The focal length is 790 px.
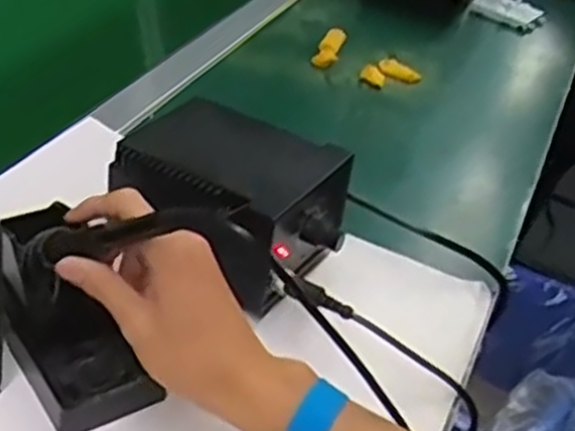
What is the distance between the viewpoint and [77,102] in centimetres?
179.6

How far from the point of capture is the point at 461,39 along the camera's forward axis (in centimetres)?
106.0

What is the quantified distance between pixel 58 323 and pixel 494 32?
767 mm

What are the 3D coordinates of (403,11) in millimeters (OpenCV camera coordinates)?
(146, -261, 1043)

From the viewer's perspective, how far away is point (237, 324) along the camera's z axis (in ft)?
1.431

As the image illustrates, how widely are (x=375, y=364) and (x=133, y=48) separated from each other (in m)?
1.335

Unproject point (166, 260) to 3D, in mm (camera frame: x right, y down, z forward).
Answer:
(-64, 24, 417)

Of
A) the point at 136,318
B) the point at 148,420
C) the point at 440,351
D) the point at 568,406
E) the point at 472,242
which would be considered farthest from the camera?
the point at 472,242

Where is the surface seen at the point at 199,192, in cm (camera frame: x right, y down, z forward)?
(-6.1, -1.6, 54.4)

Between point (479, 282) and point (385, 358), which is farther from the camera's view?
point (479, 282)

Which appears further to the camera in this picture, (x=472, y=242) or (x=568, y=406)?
(x=472, y=242)

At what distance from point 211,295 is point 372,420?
109 mm

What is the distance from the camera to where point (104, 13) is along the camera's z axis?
166.5cm

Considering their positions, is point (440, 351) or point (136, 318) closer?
point (136, 318)

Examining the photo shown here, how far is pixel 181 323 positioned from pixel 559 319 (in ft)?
3.508

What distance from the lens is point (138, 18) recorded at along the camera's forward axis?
1.672 m

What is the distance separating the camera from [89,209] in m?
0.449

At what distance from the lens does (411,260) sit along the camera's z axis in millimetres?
633

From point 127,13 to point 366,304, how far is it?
4.040 feet

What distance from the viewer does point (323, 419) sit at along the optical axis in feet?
1.359

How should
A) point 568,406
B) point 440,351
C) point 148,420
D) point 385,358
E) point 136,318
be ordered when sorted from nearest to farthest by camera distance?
point 136,318 < point 148,420 < point 385,358 < point 440,351 < point 568,406

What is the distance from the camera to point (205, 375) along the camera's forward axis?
1.374ft

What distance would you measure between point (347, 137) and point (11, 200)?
1.200ft
